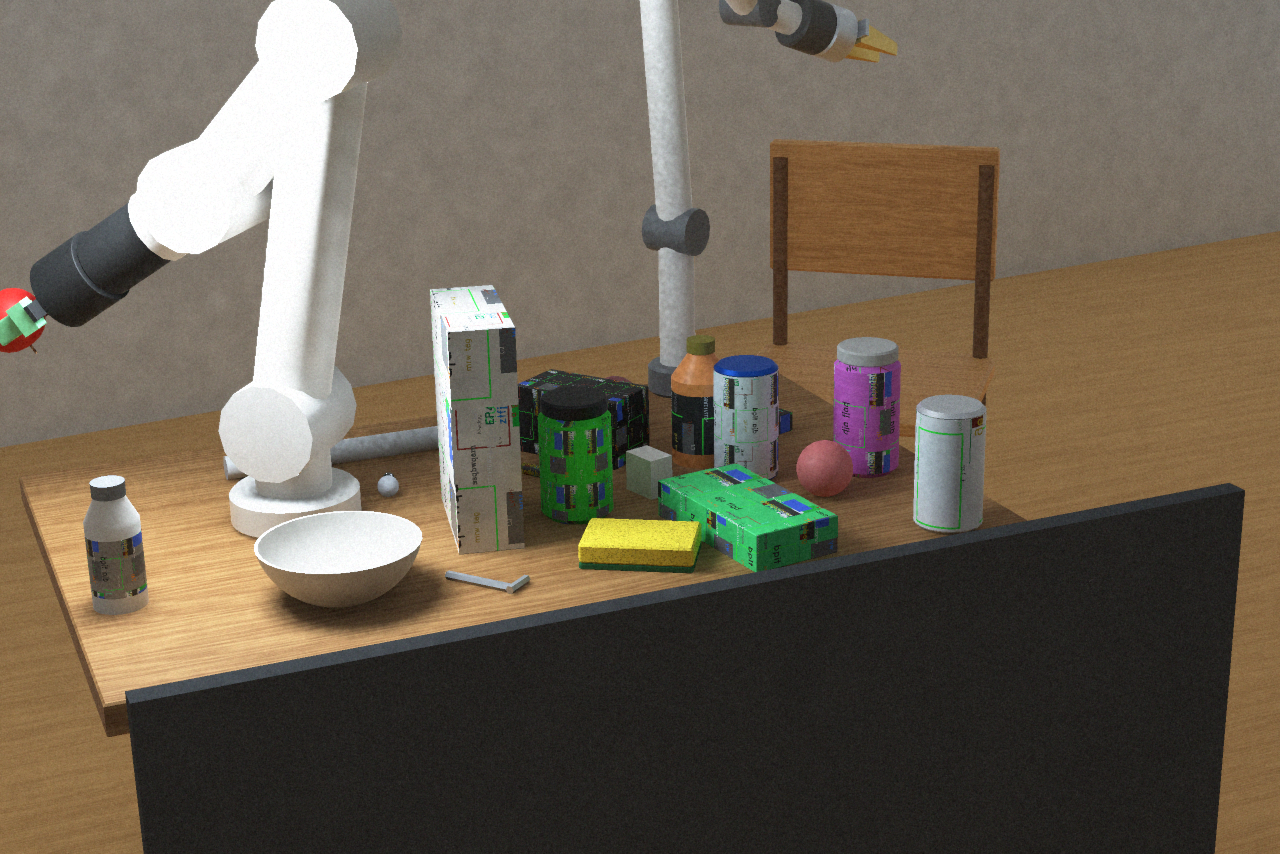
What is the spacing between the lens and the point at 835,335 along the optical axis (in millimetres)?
5462

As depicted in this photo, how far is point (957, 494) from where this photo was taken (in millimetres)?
1871

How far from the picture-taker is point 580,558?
1.82 metres

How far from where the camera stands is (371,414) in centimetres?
488.9

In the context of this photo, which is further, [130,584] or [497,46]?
[497,46]

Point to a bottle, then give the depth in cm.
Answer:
(114, 549), 173.3 cm

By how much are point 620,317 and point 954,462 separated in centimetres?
358.8

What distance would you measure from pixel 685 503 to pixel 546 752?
1.649 ft

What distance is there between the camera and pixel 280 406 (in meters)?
1.87

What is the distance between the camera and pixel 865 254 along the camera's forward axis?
3680 millimetres

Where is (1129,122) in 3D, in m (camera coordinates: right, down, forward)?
(1.502, -0.935, 6.079)

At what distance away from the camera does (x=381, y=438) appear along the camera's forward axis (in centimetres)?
211.8

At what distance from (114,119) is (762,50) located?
1.77 metres

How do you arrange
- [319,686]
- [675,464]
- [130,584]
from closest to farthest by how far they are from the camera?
1. [319,686]
2. [130,584]
3. [675,464]

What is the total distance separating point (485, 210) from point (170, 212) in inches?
130.98

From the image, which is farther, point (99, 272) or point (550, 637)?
point (99, 272)

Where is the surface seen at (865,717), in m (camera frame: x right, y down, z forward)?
(0.176, 0.226, 1.543)

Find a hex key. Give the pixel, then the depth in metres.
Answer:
(488, 582), 1.788 metres

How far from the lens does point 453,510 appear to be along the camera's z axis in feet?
6.19
